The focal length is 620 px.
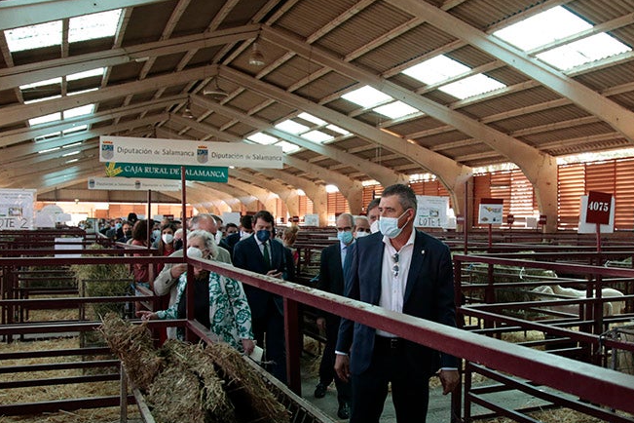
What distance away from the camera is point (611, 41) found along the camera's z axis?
47.9ft

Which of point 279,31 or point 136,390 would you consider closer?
point 136,390

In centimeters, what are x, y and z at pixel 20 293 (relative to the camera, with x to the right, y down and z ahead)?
(-572, 161, 1266)

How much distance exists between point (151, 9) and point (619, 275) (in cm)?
1414

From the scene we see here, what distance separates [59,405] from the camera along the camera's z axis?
193 inches

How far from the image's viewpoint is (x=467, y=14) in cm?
1535

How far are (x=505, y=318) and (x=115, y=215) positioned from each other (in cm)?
6379

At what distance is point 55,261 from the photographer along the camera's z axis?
474cm

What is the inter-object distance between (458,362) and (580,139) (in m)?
19.4

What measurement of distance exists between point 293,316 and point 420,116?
70.9ft

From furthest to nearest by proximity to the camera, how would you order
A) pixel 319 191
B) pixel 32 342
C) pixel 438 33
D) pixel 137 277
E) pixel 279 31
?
pixel 319 191
pixel 279 31
pixel 438 33
pixel 32 342
pixel 137 277

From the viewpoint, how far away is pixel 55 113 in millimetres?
24983

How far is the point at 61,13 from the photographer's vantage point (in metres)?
12.8

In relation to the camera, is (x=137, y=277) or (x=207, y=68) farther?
(x=207, y=68)

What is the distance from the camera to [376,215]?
22.6ft

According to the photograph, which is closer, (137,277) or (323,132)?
(137,277)

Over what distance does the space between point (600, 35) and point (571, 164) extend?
8.97 metres

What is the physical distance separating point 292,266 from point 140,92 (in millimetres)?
19079

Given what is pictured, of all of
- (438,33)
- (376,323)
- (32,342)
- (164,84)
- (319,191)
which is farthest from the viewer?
(319,191)

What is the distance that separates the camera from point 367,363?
330cm

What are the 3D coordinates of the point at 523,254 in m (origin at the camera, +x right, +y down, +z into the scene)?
(2.45, 0.51, 7.13)

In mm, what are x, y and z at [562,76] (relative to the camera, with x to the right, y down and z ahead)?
(6800, -3742, 16657)

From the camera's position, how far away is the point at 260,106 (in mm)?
28914
